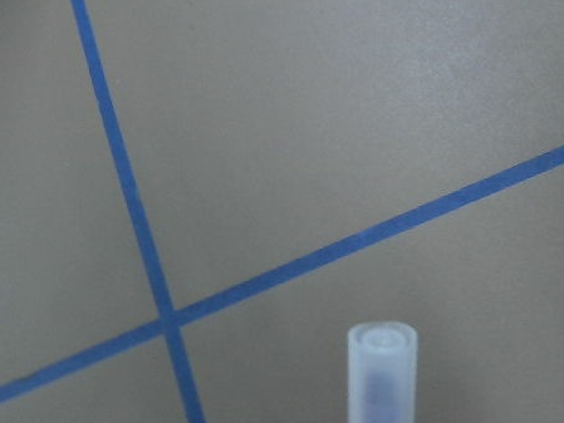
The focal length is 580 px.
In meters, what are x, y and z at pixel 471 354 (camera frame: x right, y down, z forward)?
(0.099, 0.075, 0.294)

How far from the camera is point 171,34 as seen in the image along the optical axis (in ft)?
1.355

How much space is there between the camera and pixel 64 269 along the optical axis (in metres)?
0.378

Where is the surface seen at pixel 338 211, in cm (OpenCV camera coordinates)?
(3.3, 0.0, 33.9)

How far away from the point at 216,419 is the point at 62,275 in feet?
0.454

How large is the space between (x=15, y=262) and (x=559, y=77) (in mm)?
357

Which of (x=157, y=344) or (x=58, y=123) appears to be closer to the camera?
(x=157, y=344)

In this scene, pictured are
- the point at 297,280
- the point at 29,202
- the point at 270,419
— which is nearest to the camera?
the point at 270,419

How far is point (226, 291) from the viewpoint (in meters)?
0.343

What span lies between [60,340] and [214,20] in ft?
0.761

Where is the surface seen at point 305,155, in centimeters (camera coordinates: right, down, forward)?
(1.5, -3.5, 35.6)

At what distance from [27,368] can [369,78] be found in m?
0.275

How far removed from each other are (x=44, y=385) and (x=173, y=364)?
0.084 metres

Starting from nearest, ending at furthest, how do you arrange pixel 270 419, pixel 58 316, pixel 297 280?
pixel 270 419 < pixel 297 280 < pixel 58 316

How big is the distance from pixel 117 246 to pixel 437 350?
205 millimetres

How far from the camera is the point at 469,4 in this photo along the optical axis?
0.357 m

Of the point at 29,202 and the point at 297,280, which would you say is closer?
the point at 297,280

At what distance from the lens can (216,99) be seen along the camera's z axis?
0.386m

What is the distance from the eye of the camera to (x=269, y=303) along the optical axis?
0.333 m

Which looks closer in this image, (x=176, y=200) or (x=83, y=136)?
(x=176, y=200)

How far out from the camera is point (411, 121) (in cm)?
34.4

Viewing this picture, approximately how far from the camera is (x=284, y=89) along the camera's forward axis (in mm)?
375

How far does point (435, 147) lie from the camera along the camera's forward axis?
0.334m
